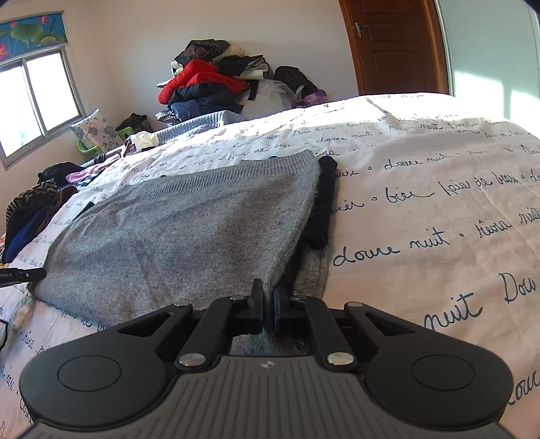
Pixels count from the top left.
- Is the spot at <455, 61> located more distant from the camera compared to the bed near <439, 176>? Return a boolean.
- True
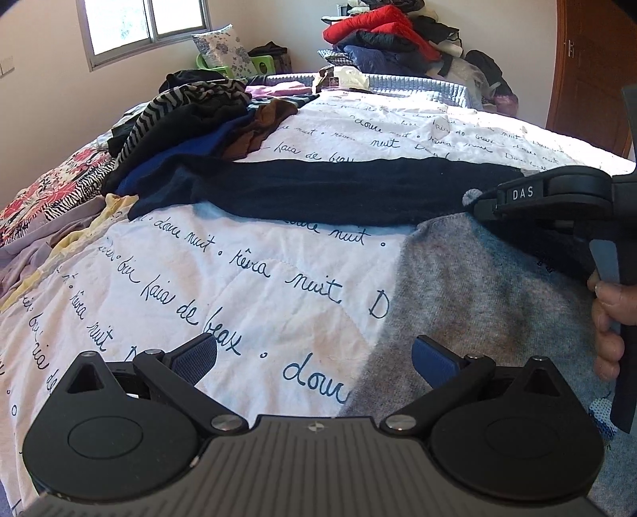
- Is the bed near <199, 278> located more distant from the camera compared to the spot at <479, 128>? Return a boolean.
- False
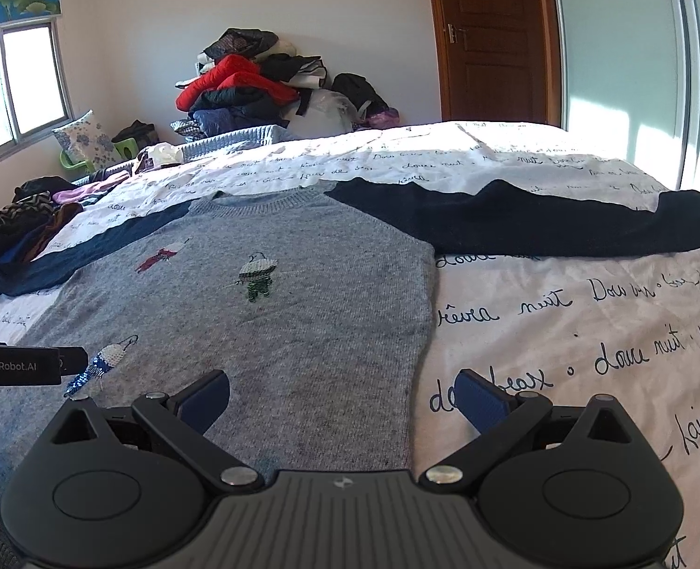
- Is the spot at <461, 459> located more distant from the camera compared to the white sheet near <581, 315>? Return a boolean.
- False
